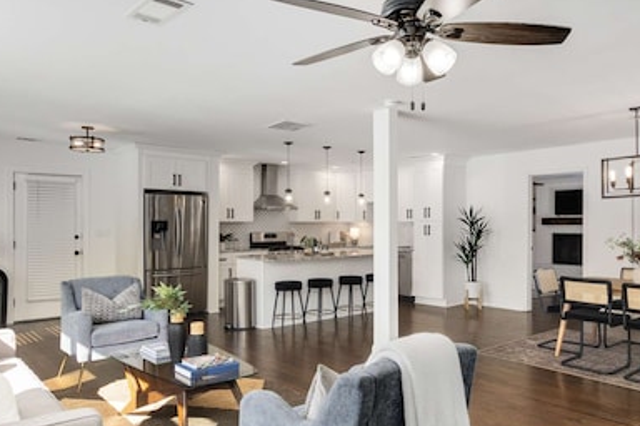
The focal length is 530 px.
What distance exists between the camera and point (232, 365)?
3454 mm

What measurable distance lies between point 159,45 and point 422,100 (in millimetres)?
2470

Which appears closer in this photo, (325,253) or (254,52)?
(254,52)

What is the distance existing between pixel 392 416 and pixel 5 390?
5.92ft

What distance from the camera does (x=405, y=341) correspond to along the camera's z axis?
2.15m

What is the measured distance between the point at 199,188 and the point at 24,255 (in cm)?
254

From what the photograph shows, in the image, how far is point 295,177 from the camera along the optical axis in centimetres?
1024

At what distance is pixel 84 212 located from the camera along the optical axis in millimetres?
8162

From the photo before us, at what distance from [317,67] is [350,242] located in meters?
7.53

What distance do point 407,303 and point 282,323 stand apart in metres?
2.69

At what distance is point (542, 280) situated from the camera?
21.1ft

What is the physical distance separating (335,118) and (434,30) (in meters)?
3.51

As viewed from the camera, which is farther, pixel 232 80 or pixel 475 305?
pixel 475 305

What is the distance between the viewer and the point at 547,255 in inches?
440

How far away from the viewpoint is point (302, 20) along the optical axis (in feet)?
9.96

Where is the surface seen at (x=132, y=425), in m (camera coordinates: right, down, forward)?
(-1.27, 1.45, 3.72)

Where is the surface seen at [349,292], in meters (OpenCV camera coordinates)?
(0.45, 1.18, 7.93)

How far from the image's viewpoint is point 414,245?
914 centimetres

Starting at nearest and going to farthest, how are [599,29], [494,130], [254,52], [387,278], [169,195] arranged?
[599,29]
[254,52]
[387,278]
[494,130]
[169,195]

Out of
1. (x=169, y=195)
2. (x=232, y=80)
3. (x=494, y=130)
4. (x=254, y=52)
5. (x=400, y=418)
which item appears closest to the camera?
(x=400, y=418)

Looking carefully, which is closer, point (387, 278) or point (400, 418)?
point (400, 418)

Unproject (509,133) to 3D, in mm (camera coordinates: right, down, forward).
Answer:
(2417, -1009, 6646)

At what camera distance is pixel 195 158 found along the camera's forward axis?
27.3 feet
